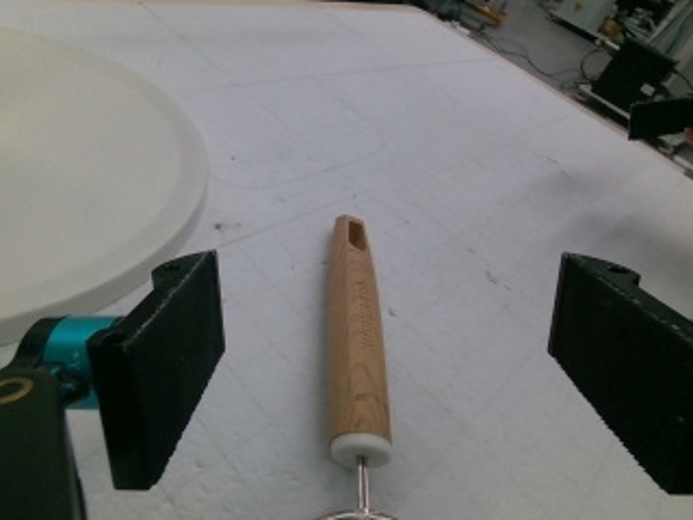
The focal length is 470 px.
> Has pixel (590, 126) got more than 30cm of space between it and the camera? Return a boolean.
True
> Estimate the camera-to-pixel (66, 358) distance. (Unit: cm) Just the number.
7
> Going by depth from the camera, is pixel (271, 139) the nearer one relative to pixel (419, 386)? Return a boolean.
False
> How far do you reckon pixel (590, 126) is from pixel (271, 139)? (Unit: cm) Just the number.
40
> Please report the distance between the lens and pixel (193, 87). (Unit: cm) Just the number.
30
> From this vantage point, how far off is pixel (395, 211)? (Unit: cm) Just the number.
28
